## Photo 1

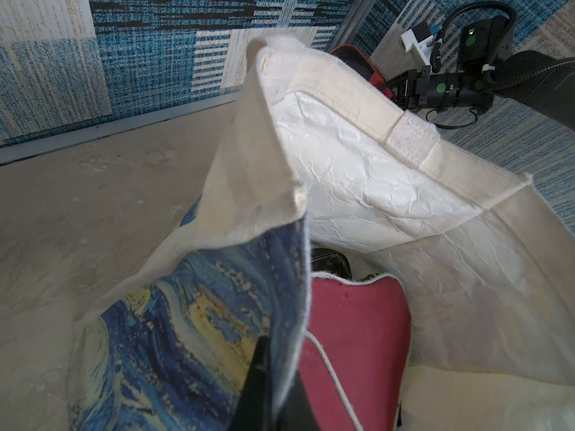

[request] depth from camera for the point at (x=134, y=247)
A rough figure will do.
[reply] 29 centimeters
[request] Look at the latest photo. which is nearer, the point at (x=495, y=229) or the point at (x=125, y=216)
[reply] the point at (x=495, y=229)
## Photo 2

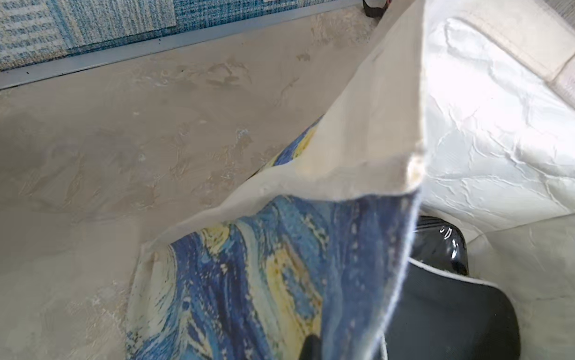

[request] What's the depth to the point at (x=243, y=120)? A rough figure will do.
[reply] 40 centimeters
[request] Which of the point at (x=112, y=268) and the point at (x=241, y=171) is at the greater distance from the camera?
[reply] the point at (x=241, y=171)
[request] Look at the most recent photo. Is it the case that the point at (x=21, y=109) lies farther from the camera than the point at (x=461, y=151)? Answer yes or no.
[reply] yes
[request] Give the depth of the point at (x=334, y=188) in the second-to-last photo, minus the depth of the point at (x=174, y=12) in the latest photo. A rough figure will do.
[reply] -20 centimeters
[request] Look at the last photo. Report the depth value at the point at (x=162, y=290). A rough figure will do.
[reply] 28 centimeters
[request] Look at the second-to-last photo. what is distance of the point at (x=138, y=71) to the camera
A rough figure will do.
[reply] 34 centimeters
